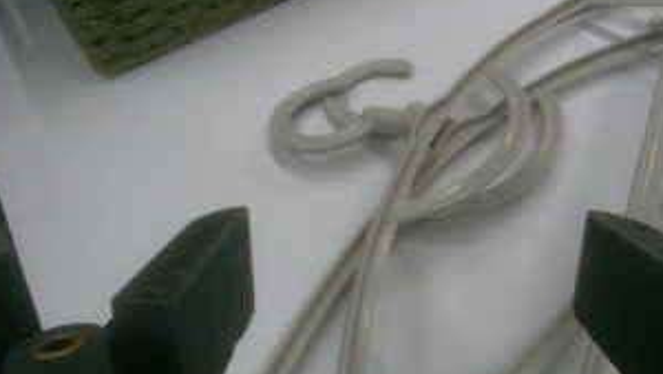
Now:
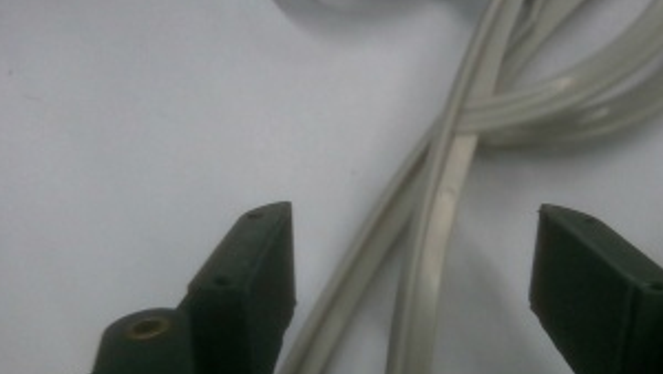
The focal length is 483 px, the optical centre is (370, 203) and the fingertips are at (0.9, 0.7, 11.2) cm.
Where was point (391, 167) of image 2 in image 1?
[342, 248]
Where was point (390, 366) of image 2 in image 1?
out of view
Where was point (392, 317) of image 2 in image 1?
[340, 343]
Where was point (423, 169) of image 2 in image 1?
[362, 243]
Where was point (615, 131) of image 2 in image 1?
[488, 216]
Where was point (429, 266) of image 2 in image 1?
[366, 305]
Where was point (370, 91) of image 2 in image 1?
[332, 207]
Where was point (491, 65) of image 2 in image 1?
[406, 183]
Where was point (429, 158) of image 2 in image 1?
[367, 235]
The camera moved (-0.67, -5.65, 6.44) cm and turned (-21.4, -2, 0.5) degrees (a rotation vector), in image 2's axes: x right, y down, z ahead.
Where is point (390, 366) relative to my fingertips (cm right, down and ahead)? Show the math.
Match in image 1: out of view, so can't triangulate
Estimated depth ≈ 11.1 cm
Right of the camera = (x - centre x) × depth / focal length = (390 - 370) × 11.1 / 483 = 0.5 cm
Down from the camera = (y - centre y) × depth / focal length = (366 - 203) × 11.1 / 483 = 3.7 cm
Offset = (right, down, depth) - fingertips = (0.5, 3.7, 11.1) - (0.9, 0.7, 11.2) = (-0.4, 3.0, -0.1) cm
Between the fingers? no
